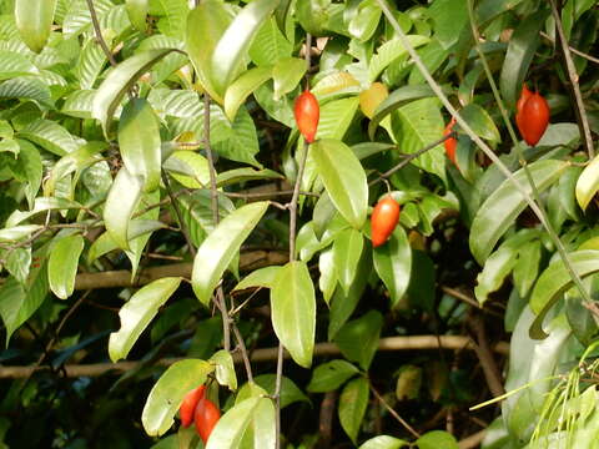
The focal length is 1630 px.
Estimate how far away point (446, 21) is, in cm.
122.1
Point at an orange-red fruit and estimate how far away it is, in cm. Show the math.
Position in the image: (307, 115)
Opposite edges: (306, 90), (310, 142)
Apparent span = √((310 - 306)² + (142 - 90)²) = 52 px
Actual span ≈ 3.3 cm
Distance = focal length · actual span / apparent span = 1630 · 3.3 / 52 = 103.4 cm
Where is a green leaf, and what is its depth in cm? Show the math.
Position in the image: (295, 311)
Opposite edges: (290, 262), (301, 366)
Apparent span = √((301 - 290)² + (366 - 262)²) = 105 px
Actual span ≈ 6.3 cm
Distance = focal length · actual span / apparent span = 1630 · 6.3 / 105 = 97.8 cm
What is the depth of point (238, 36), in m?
0.938
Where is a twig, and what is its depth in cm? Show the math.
Position in the image: (409, 159)
Opposite edges: (368, 185), (452, 132)
Apparent span = √((452 - 368)² + (185 - 132)²) = 99 px
Actual span ≈ 7.2 cm
Distance = focal length · actual span / apparent span = 1630 · 7.2 / 99 = 118.5 cm
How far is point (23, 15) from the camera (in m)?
0.978
